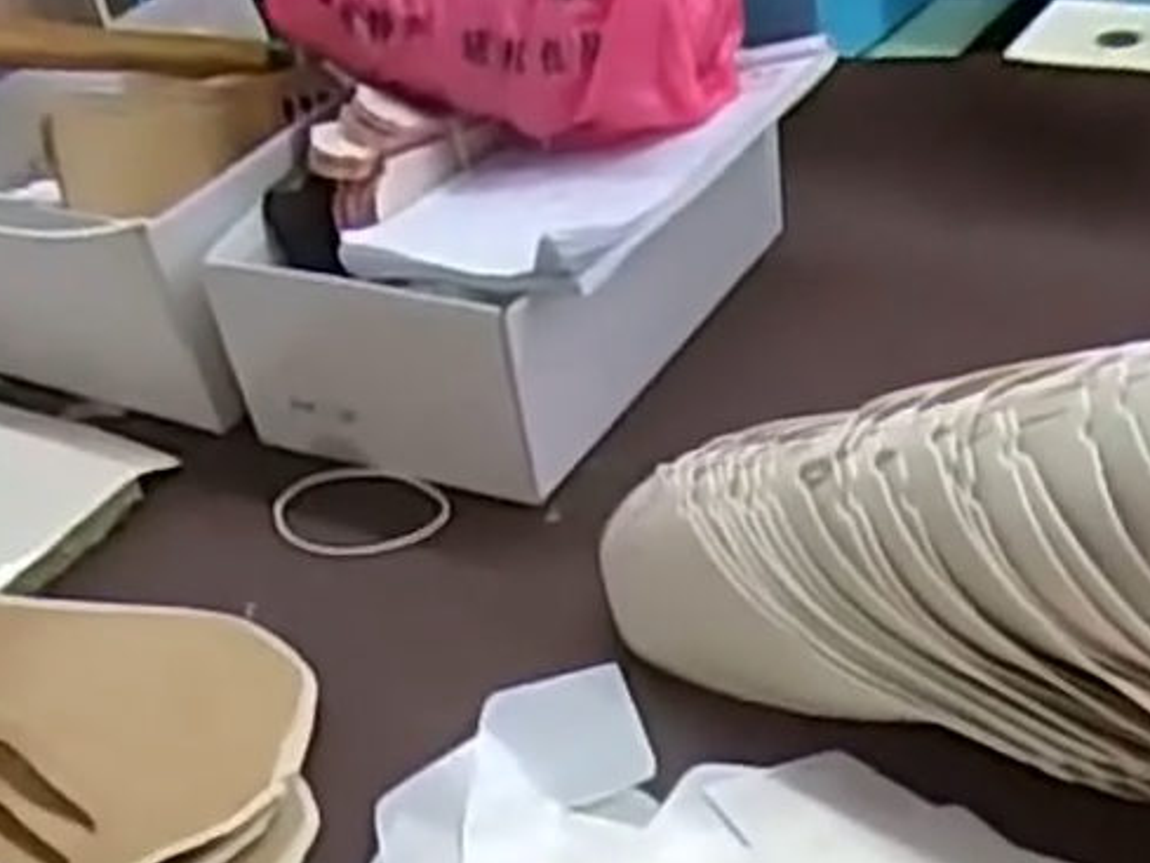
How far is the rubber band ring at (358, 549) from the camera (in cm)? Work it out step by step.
Edge pixels: (270, 518), (453, 505)
Actual size: about 7.7 cm
Size in pixels = sqrt((453 - 270)^2 + (518 - 505)^2) = 183 px
Focal length: about 1610 px
Distance from the camera = focal length * actual size / size in pixels = 1610 * 7.7 / 183 = 67.7 cm
